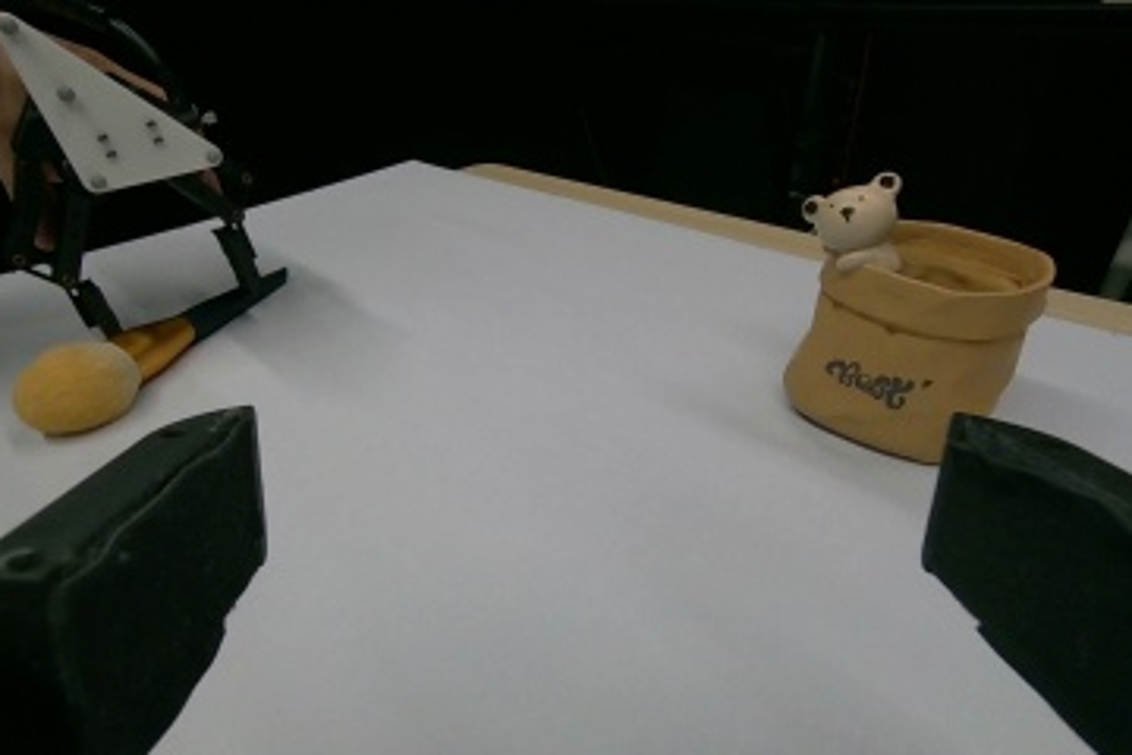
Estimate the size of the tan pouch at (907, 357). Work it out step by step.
Real size ≈ 10.0 cm
Edge pixels: (874, 448), (955, 226)
Apparent size = sqrt((955 - 874)^2 + (448 - 226)^2) = 236 px
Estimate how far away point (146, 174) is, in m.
0.315
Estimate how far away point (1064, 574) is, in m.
0.069
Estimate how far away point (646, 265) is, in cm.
45.6
